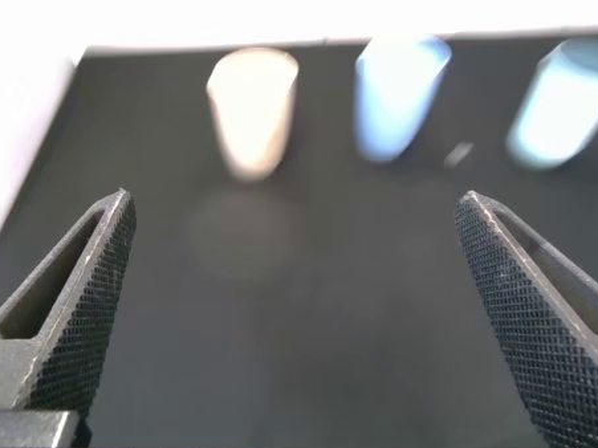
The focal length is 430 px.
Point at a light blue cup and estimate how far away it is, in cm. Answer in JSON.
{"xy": [399, 97], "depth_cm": 40.6}
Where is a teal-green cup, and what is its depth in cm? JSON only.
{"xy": [572, 100], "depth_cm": 39.3}
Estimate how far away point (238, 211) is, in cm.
43.0
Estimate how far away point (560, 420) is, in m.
0.079
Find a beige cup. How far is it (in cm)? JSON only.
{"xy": [252, 108], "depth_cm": 38.7}
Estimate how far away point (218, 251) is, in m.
0.396
